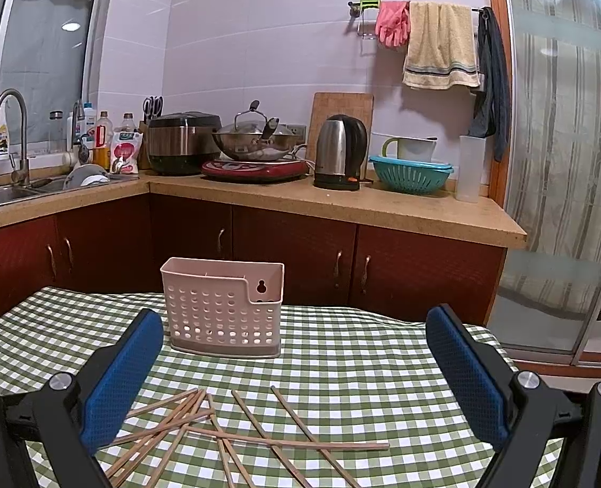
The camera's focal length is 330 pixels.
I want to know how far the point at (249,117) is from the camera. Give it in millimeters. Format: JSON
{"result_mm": 990}
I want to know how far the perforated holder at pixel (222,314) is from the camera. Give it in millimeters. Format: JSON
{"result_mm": 473}
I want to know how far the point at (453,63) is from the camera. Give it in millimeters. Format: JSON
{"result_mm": 937}
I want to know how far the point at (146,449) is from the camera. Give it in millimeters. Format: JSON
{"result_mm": 294}
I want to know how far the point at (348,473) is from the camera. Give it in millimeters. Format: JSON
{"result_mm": 299}
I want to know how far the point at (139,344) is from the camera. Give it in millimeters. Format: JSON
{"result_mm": 94}
